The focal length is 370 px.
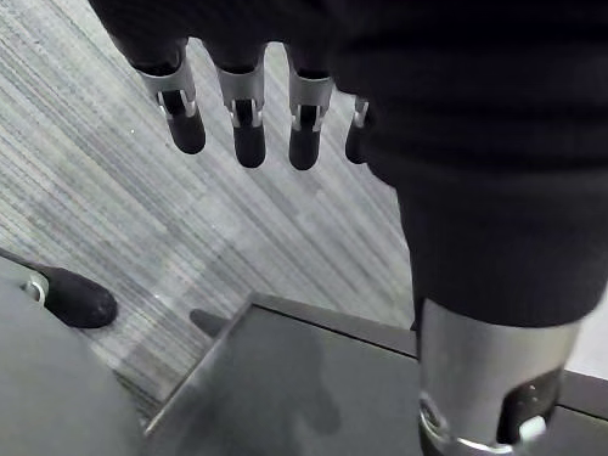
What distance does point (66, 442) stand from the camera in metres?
0.133

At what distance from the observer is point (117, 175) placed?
0.553 m

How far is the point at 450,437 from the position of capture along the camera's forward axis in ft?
0.270

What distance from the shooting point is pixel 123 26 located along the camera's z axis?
84mm

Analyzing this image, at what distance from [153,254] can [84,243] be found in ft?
0.299

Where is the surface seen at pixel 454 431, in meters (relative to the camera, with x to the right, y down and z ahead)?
(0.033, 0.044, 0.081)

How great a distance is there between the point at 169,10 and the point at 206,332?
59.6cm

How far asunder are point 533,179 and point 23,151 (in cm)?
61.4

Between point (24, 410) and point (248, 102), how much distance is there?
0.145m

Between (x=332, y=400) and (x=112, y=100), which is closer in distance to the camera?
(x=332, y=400)

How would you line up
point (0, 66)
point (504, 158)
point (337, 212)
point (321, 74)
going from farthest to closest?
point (337, 212), point (0, 66), point (321, 74), point (504, 158)

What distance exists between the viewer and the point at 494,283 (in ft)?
0.202

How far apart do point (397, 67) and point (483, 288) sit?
0.040 metres

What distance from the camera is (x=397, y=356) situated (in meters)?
0.217

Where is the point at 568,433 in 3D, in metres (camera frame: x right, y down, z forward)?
(0.097, 0.075, 0.134)

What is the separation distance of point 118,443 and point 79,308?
41.5cm

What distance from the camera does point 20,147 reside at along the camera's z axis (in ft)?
1.647

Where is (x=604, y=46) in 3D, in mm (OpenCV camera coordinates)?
(35, -21, 41)

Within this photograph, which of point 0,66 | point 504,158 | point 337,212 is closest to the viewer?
point 504,158

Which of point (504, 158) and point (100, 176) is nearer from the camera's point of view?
point (504, 158)

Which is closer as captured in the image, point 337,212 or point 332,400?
point 332,400

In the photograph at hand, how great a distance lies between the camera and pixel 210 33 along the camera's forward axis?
0.081 metres

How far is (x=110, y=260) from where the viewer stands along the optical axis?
1.813 ft
